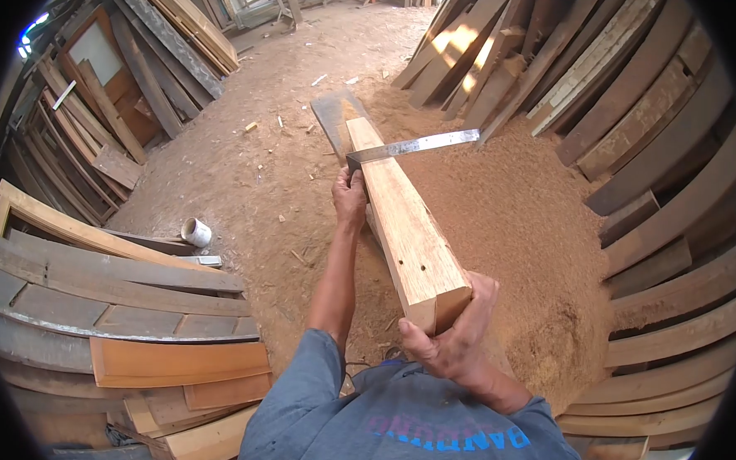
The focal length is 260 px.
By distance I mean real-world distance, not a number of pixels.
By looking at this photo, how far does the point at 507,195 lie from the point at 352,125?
77.6cm

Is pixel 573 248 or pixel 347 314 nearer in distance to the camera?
pixel 347 314

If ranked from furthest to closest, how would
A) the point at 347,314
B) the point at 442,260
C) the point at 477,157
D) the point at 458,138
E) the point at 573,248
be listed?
the point at 477,157 > the point at 573,248 > the point at 458,138 > the point at 347,314 > the point at 442,260

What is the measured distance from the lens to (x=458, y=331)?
9.80 inches

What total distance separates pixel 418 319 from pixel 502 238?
929 mm

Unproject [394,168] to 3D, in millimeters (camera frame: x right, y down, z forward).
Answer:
(49, -115, 472)

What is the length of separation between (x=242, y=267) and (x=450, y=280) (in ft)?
5.262

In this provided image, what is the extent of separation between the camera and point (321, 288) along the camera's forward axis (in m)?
0.453

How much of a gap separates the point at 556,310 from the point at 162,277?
177.6cm

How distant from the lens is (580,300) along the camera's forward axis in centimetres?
72.7

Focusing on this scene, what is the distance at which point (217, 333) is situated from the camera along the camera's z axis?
105.2 centimetres

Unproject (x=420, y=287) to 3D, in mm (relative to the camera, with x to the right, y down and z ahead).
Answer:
(53, 58, 252)

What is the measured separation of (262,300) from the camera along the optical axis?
145.0 centimetres

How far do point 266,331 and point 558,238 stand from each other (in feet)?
5.216

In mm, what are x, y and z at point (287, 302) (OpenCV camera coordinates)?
(-484, 433, 1442)

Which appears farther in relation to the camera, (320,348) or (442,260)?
(320,348)

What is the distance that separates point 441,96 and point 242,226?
1.615 m

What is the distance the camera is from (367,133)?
2.252ft

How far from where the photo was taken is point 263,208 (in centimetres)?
173.3

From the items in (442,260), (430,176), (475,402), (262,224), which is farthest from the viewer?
(262,224)

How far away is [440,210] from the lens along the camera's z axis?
1337 mm

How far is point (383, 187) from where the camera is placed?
423 mm
